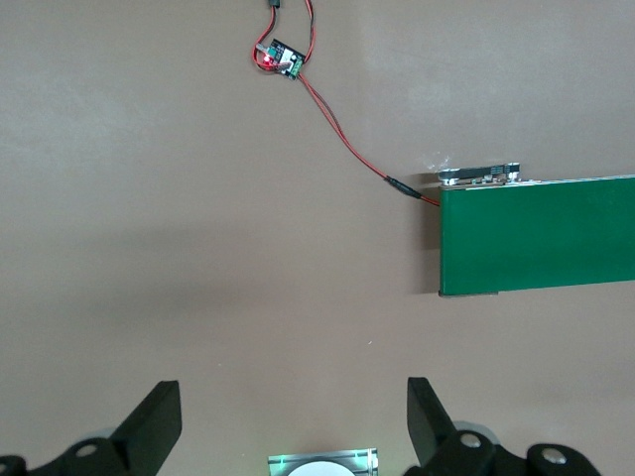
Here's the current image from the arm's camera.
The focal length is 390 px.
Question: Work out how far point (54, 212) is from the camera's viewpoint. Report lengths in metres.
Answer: About 0.565 metres

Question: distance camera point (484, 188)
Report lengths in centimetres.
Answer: About 50.8 centimetres

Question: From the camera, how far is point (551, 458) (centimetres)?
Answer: About 9.4 centimetres

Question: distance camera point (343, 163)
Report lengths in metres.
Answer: About 0.563 metres

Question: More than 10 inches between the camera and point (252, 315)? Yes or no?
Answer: Yes

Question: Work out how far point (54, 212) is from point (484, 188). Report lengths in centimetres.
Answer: About 61.6 centimetres

